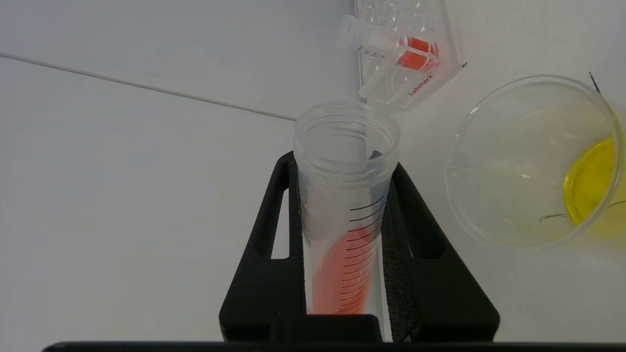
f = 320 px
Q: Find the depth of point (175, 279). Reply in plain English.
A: 32.8 centimeters or so.
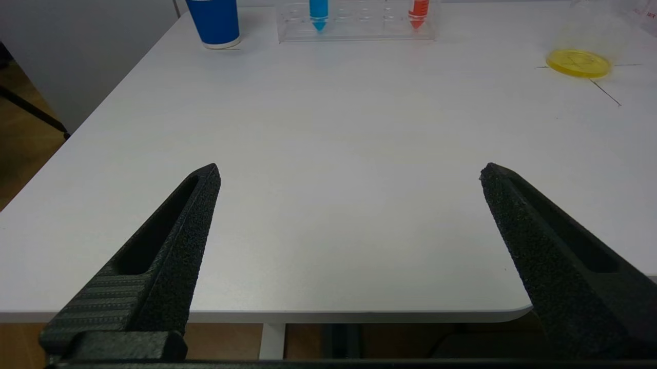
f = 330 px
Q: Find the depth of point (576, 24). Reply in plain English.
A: 45.8 centimeters or so.
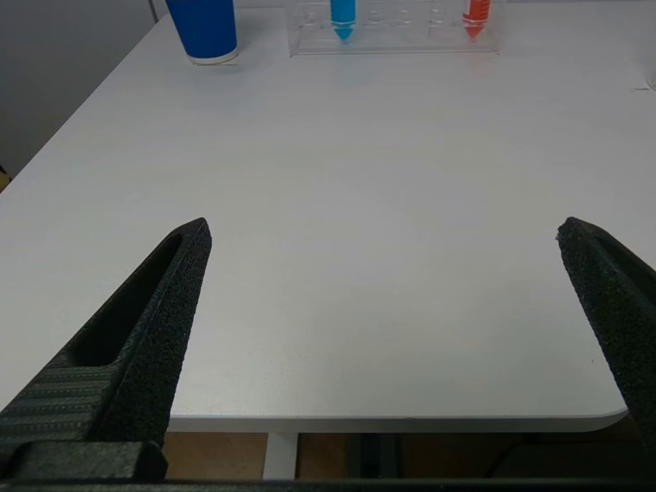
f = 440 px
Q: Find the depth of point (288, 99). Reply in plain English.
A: 46.3 centimeters or so.
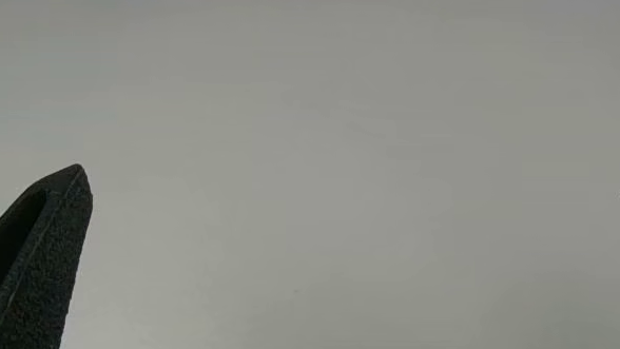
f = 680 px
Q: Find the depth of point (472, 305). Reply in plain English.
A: 28.9 centimeters or so.
